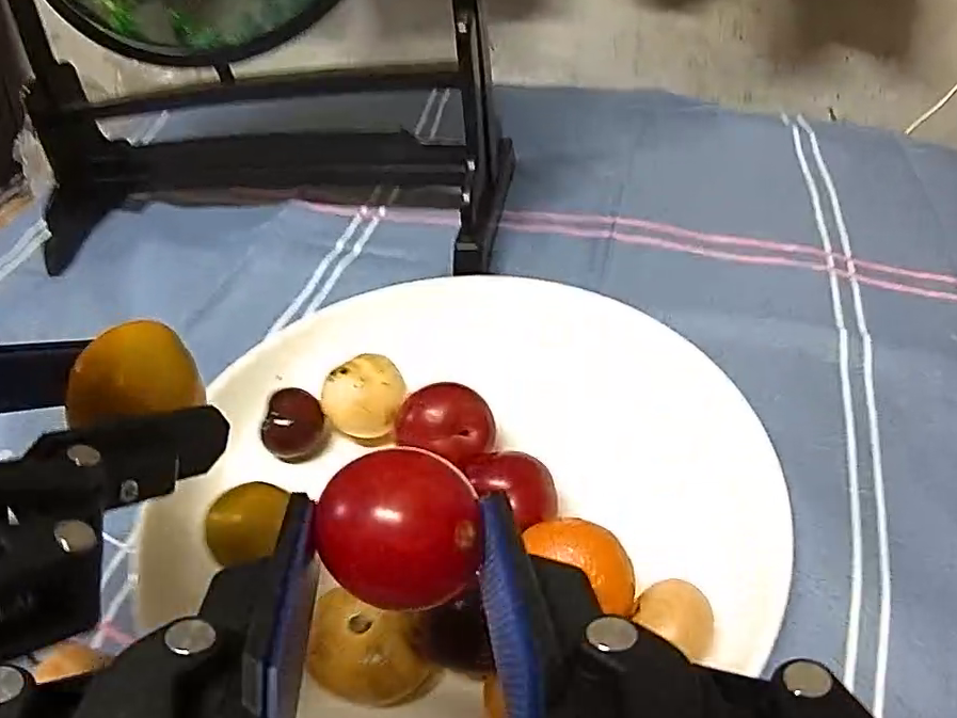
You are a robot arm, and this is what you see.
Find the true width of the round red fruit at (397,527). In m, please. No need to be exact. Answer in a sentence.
A gripper closing on the round red fruit at (397,527) needs an opening of about 0.03 metres.

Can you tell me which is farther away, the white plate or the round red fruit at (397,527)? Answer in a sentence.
As for the white plate and the round red fruit at (397,527), the farther away is the white plate.

